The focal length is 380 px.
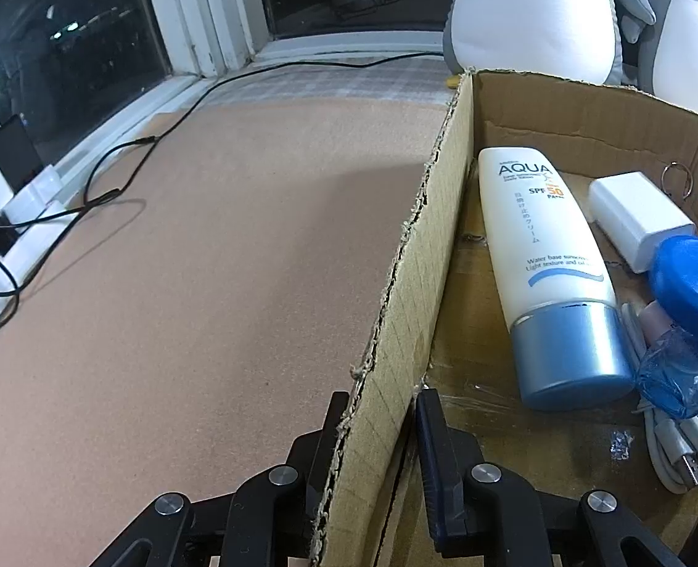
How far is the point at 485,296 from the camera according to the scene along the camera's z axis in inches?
6.13

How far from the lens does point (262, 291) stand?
0.18 m

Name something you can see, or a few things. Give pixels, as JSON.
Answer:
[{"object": "brown cardboard box", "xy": [432, 216]}]

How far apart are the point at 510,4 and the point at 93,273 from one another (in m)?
0.39

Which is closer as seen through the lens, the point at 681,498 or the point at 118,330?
the point at 681,498

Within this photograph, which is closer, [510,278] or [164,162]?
[510,278]

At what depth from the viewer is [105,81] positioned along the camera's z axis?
1.208ft

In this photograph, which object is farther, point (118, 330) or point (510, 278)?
point (118, 330)

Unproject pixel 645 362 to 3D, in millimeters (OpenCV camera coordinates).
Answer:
(97, 25, 95)

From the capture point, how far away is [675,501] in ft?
0.26

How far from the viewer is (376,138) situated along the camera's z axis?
0.27 metres

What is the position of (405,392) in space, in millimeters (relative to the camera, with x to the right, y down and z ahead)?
(16, 32, 107)

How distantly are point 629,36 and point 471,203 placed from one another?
0.964 feet

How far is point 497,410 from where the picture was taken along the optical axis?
122mm

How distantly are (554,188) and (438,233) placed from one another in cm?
6.8

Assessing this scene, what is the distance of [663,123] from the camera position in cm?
15.6

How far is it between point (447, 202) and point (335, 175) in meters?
0.11

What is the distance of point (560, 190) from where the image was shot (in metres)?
0.15
